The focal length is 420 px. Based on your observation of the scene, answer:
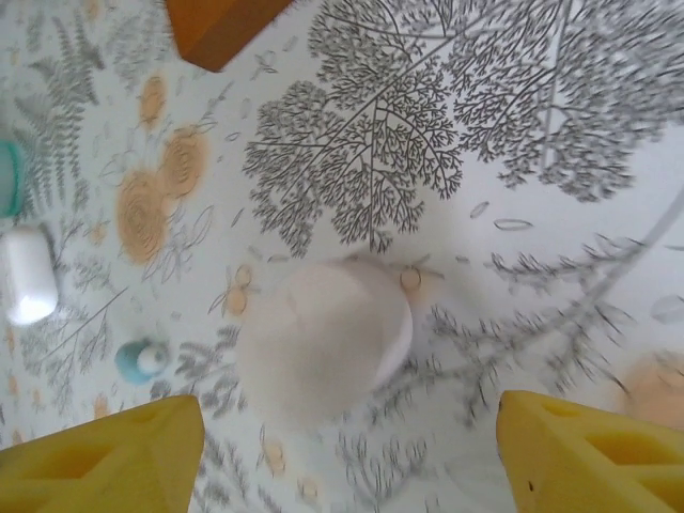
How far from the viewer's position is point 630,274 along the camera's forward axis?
95 mm

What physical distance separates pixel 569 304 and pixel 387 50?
0.09 meters

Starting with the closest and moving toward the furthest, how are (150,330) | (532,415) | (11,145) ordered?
(532,415) → (150,330) → (11,145)

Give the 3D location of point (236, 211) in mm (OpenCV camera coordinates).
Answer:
(-43, -18, 166)

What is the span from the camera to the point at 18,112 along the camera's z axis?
28.3 cm

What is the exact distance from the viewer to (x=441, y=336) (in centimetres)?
12.1

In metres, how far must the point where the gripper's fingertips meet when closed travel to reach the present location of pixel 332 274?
0.04

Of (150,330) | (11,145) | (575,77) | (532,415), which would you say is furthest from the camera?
(11,145)

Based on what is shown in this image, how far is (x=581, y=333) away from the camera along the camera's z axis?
10.1cm

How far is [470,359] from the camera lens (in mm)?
116

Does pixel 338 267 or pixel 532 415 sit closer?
pixel 532 415

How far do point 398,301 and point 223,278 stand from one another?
85 millimetres

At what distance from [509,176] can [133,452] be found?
0.335 feet

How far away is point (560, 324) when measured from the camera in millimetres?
103

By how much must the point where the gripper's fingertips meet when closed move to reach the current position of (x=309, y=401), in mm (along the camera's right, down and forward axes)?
(-11, 5, 22)

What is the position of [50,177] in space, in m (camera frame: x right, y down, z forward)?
(-0.185, -0.049, 0.260)

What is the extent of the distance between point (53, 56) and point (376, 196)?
245 millimetres

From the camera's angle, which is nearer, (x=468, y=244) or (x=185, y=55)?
(x=468, y=244)

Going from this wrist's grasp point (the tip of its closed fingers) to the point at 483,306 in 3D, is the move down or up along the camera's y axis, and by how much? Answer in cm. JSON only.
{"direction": "up", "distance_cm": 2.2}

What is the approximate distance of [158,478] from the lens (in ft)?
0.24

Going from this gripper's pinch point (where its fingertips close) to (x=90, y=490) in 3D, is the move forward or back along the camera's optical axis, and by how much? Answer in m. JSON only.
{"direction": "back", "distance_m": 0.036}

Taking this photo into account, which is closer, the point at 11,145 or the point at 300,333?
the point at 300,333

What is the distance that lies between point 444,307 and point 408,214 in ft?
0.10

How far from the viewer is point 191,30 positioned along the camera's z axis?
15.1 cm

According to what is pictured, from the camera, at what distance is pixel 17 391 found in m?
0.30

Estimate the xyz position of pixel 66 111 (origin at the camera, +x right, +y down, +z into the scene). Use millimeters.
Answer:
(-165, -85, 244)

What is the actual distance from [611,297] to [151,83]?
20.5cm
